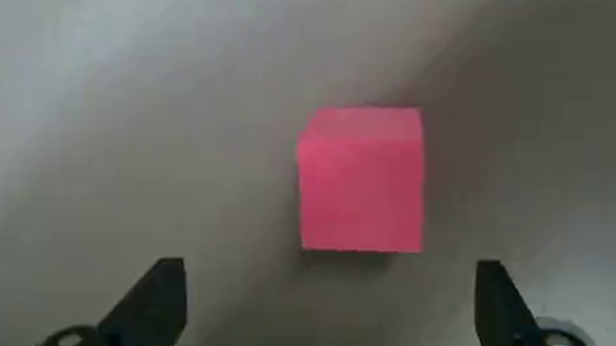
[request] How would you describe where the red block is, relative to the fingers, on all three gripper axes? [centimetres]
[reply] 0.8 to the right, 1.2 up, 7.5 forward
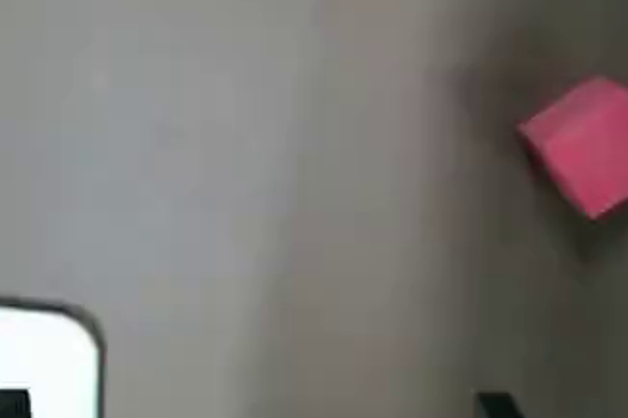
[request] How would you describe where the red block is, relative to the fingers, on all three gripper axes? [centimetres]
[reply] 18.6 to the right, 2.5 up, 31.2 forward
